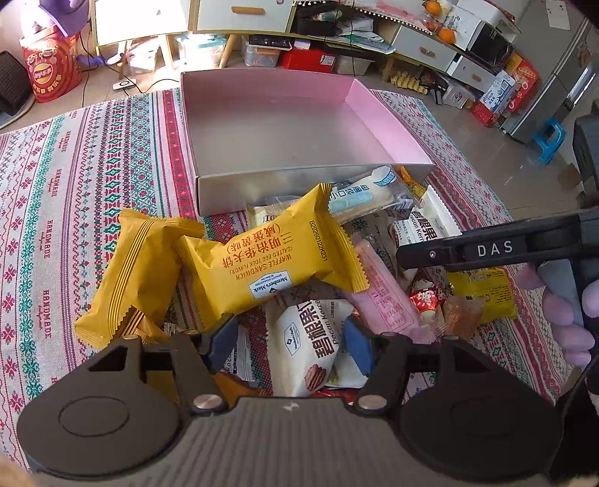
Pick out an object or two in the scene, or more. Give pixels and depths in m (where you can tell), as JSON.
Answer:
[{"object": "pink bar", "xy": [385, 296], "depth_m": 0.178}, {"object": "empty pink box", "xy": [389, 123], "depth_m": 0.319}, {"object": "yellow waffle sandwich packet", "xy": [269, 258], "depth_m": 0.161}, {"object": "white pecan kernel packet", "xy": [307, 348]}]

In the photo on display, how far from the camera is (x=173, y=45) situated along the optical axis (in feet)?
2.67

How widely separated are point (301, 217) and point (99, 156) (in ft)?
0.79

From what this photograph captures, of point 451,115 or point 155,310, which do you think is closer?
point 155,310

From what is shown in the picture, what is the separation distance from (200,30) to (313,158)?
96.6 cm

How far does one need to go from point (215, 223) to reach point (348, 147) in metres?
0.19

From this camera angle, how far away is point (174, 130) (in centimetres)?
27.5

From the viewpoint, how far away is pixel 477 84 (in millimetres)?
1285

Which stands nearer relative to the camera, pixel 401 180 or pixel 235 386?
pixel 235 386

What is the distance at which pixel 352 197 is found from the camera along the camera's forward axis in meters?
0.21

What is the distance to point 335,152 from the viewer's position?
308 mm

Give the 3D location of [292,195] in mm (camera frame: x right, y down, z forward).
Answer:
(1, -51, 229)

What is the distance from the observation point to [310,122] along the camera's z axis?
32.9 cm

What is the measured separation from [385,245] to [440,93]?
174.5 centimetres

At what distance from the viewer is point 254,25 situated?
0.81 m

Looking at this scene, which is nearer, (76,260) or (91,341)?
(91,341)

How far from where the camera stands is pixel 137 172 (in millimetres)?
236

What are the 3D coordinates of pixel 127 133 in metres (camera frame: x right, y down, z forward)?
(-0.189, -0.142, 0.259)
